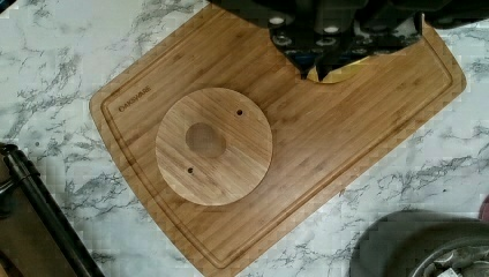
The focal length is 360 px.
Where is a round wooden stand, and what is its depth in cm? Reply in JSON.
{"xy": [213, 146], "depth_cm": 38.0}
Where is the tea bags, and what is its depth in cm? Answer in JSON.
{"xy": [460, 262], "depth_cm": 29.5}
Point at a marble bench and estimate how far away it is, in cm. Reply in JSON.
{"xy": [52, 64], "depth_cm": 50.1}
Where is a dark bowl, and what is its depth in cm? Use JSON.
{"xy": [398, 239], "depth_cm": 32.8}
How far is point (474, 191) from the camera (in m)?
0.434
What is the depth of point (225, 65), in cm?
46.2
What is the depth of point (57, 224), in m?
0.387
